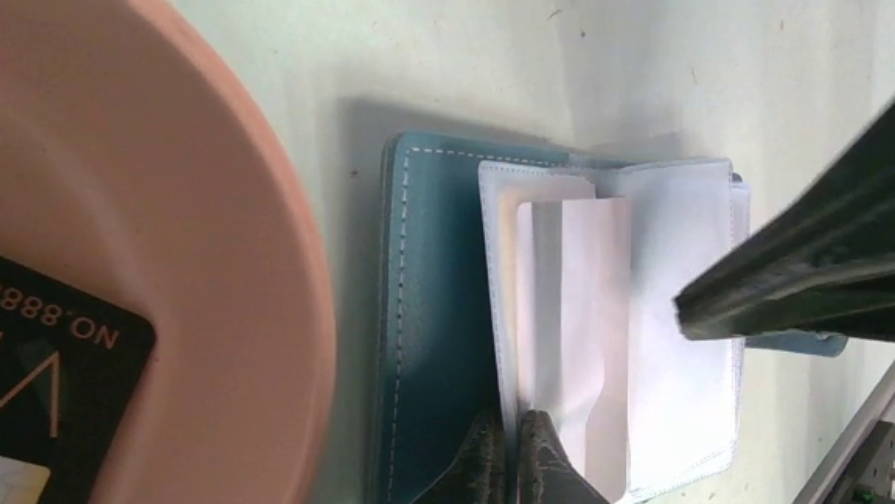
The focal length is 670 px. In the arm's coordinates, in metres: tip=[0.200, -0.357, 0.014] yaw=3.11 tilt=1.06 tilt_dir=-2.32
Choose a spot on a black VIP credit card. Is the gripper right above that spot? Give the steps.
Black VIP credit card: pixel (2, 360)
Spot straight below the gripper: (513, 425)
Gap right in the picture: about -0.090 m
Gap up in the picture: about 0.027 m
Picture right, in the arm's axes = (cos(yaw), sin(yaw)) = (cos(3.11), sin(3.11)) = (-1.000, 0.032)
Picture up, in the arm's axes = (-sin(yaw), cos(yaw)) = (-0.032, -1.000)
Move = gap right * picture right + gap up * picture up = -0.090 * (-1.000, 0.032) + 0.027 * (-0.032, -1.000) = (0.089, -0.030) m
New position = tip + move = (0.200, -0.357) + (0.089, -0.030) = (0.289, -0.387) m
Length of the move = sqrt(0.089^2 + (-0.030)^2) = 0.094 m
Lined up (within 0.02 m)? 0.094 >= 0.02, so no
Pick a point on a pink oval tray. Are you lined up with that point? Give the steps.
Pink oval tray: pixel (66, 137)
Spot straight below the gripper: (513, 425)
Gap right in the picture: about -0.082 m
Gap up in the picture: about 0.053 m
Picture right, in the arm's axes = (cos(yaw), sin(yaw)) = (cos(3.11), sin(3.11)) = (-1.000, 0.032)
Picture up, in the arm's axes = (-sin(yaw), cos(yaw)) = (-0.032, -1.000)
Move = gap right * picture right + gap up * picture up = -0.082 * (-1.000, 0.032) + 0.053 * (-0.032, -1.000) = (0.080, -0.056) m
New position = tip + move = (0.200, -0.357) + (0.080, -0.056) = (0.280, -0.413) m
Length of the move = sqrt(0.080^2 + (-0.056)^2) = 0.098 m
Lined up (within 0.02 m)? 0.098 >= 0.02, so no
